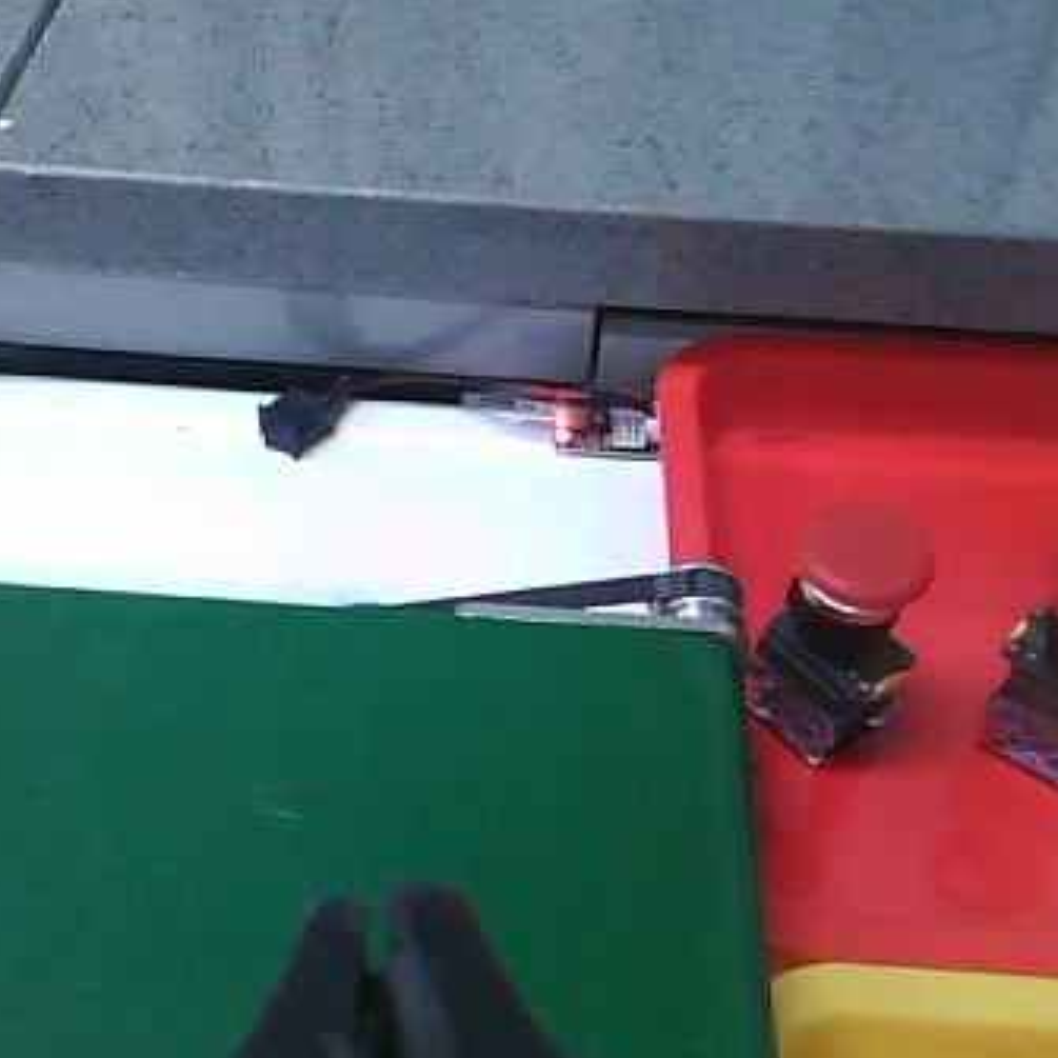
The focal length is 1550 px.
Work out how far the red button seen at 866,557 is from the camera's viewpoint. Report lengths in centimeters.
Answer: ~42.8 centimeters
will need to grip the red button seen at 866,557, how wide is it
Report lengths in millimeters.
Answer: ~35 millimeters
